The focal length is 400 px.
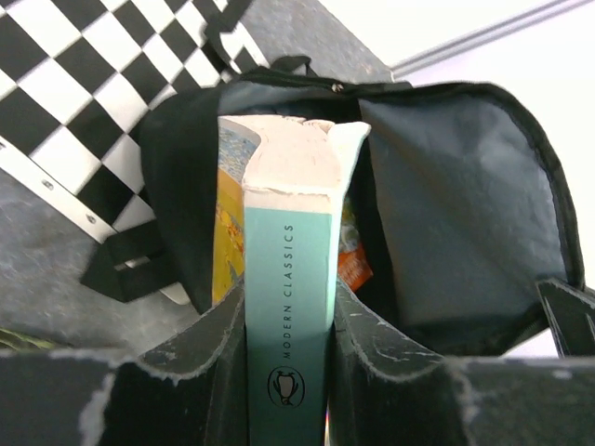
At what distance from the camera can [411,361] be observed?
2.67 inches

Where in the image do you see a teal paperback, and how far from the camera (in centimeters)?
(286, 232), 8.6 centimeters

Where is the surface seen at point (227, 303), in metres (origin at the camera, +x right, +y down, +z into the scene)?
(-0.018, 0.021, 0.105)

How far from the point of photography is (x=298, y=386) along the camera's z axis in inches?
3.91

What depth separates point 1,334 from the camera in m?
0.231

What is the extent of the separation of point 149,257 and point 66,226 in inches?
2.48

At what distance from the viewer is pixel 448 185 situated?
0.324 meters

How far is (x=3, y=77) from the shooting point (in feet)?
0.877

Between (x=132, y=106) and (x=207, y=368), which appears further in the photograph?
(x=132, y=106)

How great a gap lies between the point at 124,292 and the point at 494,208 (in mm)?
288

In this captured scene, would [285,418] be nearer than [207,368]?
No

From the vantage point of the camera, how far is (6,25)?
275mm

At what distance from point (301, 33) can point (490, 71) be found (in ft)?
1.577

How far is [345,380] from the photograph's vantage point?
80mm

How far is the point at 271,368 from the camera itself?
98mm

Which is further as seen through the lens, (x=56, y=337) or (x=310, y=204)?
(x=56, y=337)

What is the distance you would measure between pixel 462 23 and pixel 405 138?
659 mm

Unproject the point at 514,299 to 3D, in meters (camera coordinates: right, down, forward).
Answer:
(0.171, 0.060, 0.314)
